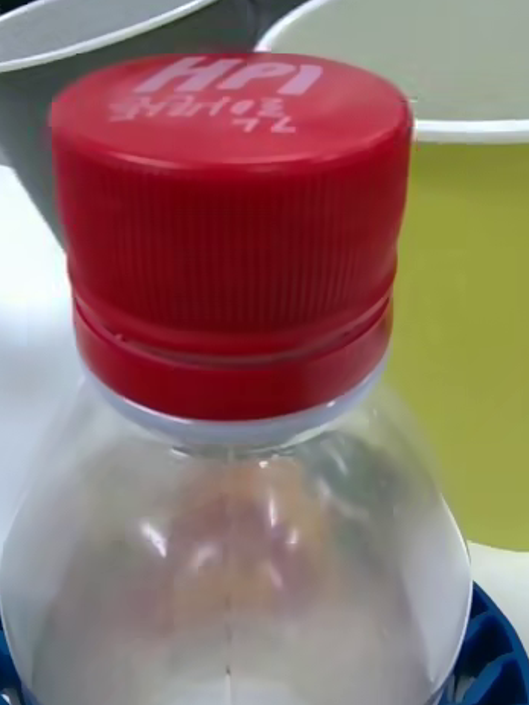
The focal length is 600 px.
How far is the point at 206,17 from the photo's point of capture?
33.0cm

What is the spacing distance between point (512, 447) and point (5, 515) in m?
0.314

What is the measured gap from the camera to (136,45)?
1.027 ft

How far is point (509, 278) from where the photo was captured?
18.1 cm

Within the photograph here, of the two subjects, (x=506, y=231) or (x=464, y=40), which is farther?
(x=464, y=40)

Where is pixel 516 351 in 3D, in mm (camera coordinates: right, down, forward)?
(84, 0, 203)

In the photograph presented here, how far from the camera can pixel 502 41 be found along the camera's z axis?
29.6cm

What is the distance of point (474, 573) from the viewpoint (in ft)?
0.979

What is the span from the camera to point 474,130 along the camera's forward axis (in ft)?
0.477

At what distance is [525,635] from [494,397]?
0.409ft

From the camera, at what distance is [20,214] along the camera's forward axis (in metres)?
0.734

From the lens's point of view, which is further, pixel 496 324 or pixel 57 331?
pixel 57 331

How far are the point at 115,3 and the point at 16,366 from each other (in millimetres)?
307

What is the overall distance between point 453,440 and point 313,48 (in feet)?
0.590

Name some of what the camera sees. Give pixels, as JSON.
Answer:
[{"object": "red cap", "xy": [232, 203]}]

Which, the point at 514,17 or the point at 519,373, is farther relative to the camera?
the point at 514,17

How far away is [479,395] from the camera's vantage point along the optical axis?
0.739ft

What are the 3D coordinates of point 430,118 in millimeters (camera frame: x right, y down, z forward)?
(87, -123, 316)
